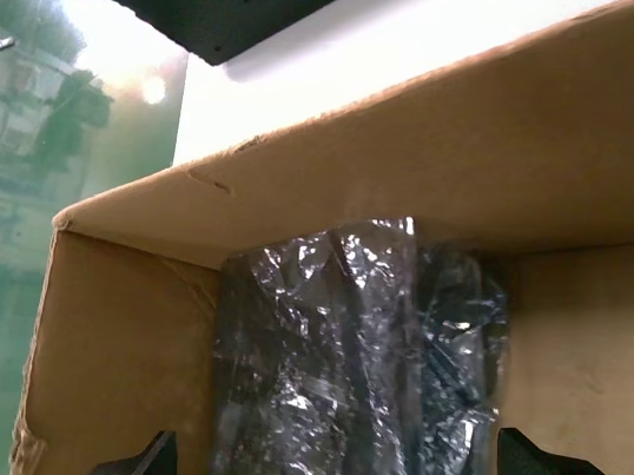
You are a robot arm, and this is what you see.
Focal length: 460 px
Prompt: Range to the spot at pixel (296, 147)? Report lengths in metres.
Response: roughly 0.148 m

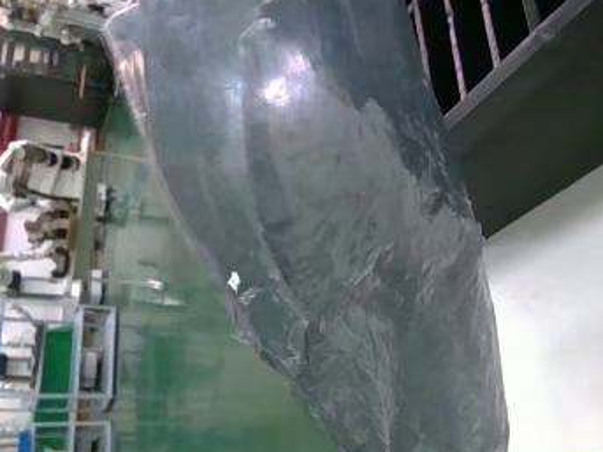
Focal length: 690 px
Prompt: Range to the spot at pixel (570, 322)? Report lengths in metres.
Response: roughly 0.528 m

